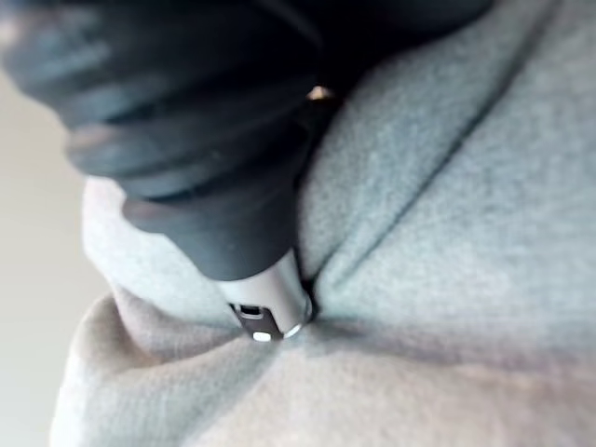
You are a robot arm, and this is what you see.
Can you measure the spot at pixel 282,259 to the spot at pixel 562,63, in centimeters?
About 8 centimeters, straight-line.
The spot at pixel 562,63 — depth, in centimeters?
Around 5 centimeters.
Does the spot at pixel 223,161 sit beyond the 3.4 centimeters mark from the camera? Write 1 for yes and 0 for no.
1
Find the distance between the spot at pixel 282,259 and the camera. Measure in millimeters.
90 millimeters, roughly.
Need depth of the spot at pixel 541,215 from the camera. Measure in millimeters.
It's about 61 millimeters away.
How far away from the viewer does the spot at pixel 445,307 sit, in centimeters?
It's 8 centimeters away.
